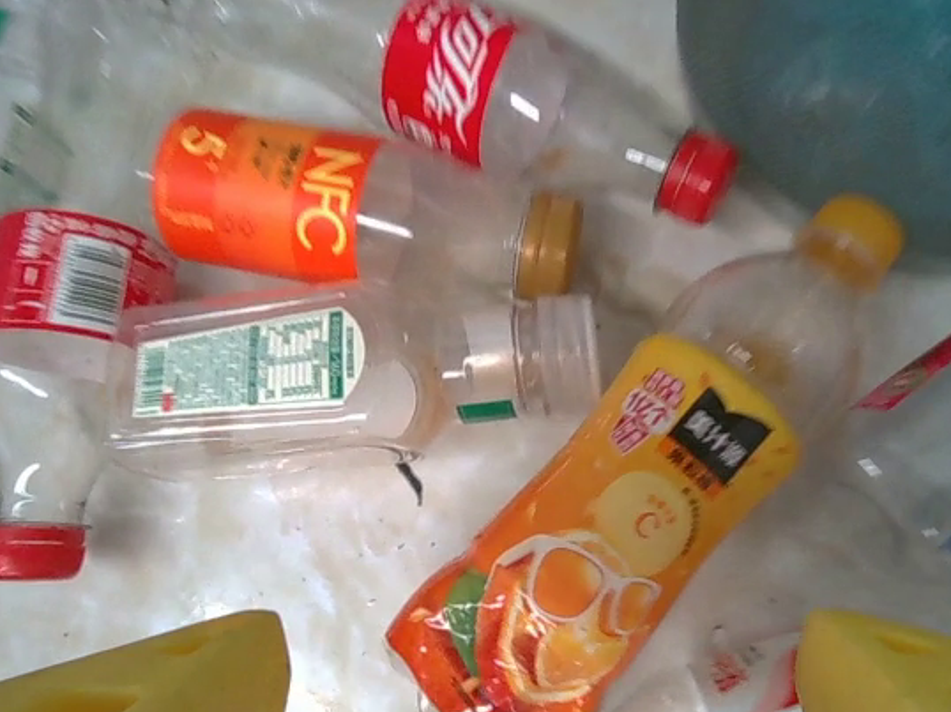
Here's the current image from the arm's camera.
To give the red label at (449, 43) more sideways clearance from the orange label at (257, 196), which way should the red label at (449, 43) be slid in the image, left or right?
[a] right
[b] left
[a] right
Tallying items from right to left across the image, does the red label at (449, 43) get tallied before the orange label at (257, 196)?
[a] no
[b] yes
[b] yes
